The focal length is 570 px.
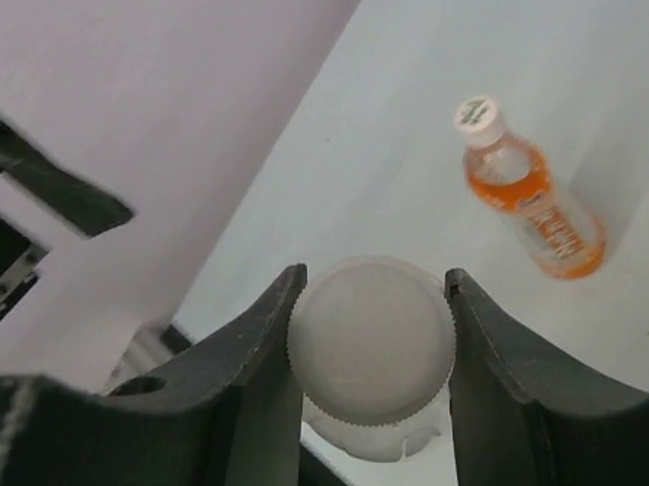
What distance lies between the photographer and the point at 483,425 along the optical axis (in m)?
0.08

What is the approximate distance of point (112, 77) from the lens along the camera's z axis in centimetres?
73.6

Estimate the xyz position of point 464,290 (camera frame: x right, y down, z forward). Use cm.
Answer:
(3.0, 1.0, 11.9)

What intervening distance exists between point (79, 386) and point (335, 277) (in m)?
0.84

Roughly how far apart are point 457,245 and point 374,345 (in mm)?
486

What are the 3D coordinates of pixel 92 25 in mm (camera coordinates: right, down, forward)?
(-279, -263, 700)

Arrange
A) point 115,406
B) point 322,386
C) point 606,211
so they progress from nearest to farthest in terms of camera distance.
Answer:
1. point 115,406
2. point 322,386
3. point 606,211

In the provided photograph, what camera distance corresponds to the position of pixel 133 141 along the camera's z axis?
77.9cm

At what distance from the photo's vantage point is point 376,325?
11.0 centimetres

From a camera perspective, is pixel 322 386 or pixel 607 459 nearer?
pixel 607 459

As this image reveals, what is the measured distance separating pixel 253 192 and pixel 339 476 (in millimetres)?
415

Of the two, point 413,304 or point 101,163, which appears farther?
point 101,163

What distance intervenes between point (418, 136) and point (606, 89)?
21.8 cm

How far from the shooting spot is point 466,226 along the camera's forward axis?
1.902 ft

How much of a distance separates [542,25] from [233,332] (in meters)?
0.64

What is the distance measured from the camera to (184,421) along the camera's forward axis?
54mm

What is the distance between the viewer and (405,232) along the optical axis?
0.63 m

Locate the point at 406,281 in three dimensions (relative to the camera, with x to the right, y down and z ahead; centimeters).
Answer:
(1.6, 0.8, 11.2)

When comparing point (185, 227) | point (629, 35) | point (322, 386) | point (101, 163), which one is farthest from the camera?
point (185, 227)

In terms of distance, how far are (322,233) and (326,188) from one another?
65 mm

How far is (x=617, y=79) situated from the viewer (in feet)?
1.74

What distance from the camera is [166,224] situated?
0.85 meters
